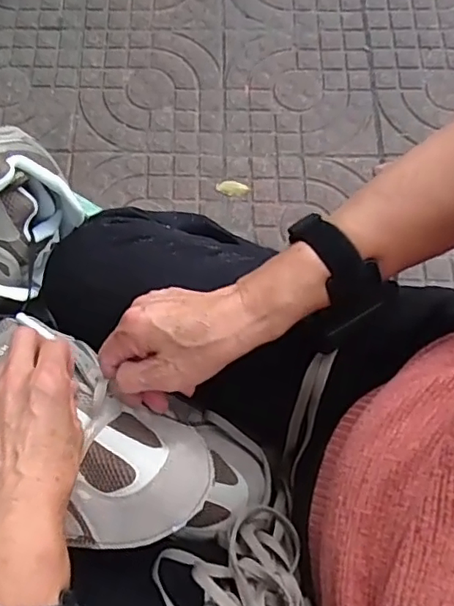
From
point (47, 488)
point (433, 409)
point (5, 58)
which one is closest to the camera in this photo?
point (47, 488)

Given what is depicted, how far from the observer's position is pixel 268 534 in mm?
456

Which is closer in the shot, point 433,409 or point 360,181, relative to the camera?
point 433,409

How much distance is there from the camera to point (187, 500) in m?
0.377

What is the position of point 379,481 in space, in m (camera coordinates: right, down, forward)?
(0.079, 0.097, 0.339)

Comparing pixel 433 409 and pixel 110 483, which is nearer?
pixel 433 409

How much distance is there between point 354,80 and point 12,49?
581 millimetres

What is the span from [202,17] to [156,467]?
83.0cm

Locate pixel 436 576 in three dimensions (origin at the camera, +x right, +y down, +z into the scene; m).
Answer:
(0.082, 0.111, 0.261)

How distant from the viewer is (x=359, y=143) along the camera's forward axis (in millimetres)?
927

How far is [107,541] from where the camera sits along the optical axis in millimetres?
378

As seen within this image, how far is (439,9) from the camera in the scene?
101.1cm

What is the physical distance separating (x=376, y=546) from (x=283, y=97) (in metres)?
0.768

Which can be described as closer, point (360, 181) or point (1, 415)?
point (1, 415)

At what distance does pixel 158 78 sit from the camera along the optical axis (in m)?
0.905

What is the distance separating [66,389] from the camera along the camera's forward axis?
1.121 feet

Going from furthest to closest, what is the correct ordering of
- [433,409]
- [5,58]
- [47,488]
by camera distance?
[5,58]
[433,409]
[47,488]

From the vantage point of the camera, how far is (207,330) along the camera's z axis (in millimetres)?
370

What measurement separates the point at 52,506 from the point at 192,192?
634 mm

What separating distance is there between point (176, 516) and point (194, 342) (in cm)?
11.2

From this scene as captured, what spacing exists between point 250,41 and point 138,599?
86.2 centimetres

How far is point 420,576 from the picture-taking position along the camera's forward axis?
0.885 ft

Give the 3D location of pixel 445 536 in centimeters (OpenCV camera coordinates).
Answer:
(8.8, 9.7, 26.8)
